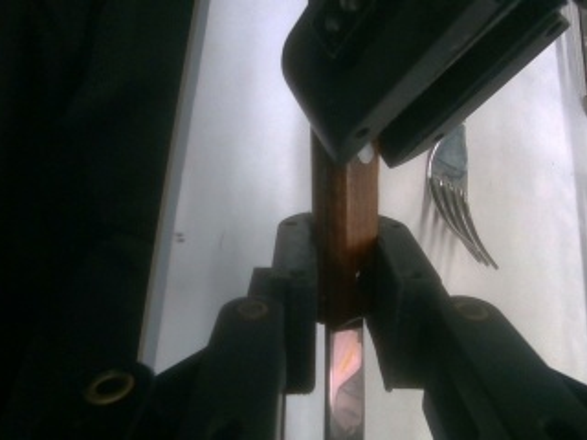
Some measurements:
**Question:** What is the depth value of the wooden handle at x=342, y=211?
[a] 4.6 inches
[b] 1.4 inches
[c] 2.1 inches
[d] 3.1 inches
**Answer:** d

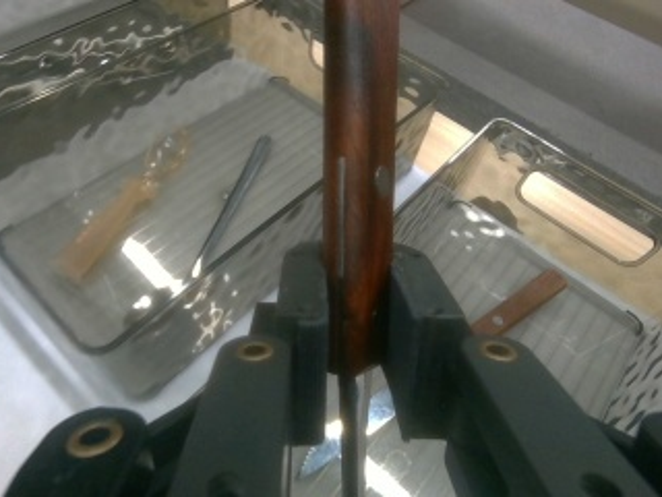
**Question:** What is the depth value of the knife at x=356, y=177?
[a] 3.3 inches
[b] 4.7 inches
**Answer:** a

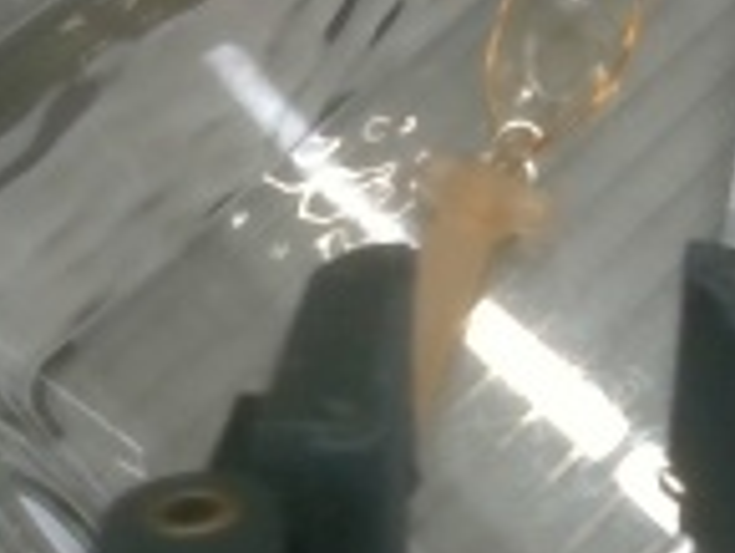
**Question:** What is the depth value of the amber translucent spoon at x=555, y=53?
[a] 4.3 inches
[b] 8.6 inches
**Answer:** b

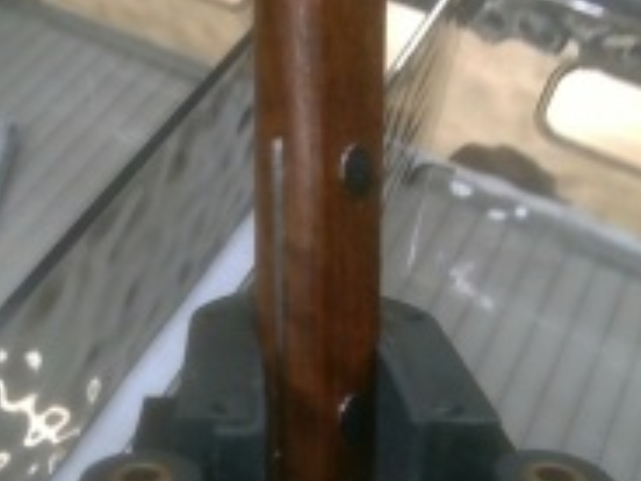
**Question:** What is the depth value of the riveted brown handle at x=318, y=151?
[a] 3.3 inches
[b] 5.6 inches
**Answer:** a

